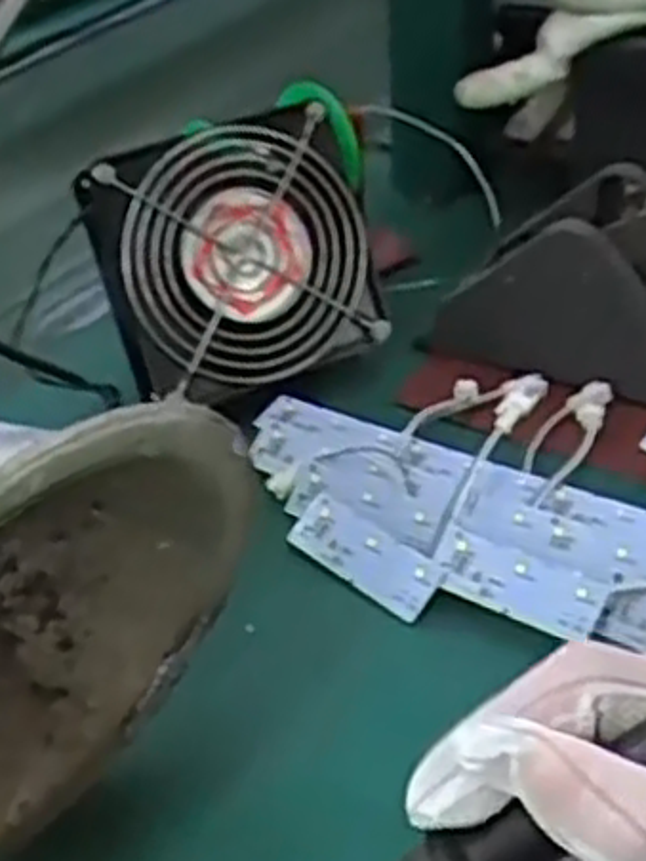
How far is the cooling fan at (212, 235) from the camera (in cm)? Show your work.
Edge pixels: (107, 298), (363, 213)
Actual size ≈ 12.9 cm
Apparent size = √((363 − 107)² + (298 − 213)²) = 270 px
Focal length ≈ 1190 px
Depth = focal length × actual size ÷ apparent size = 1190 × 12.9 ÷ 270 = 56.9 cm
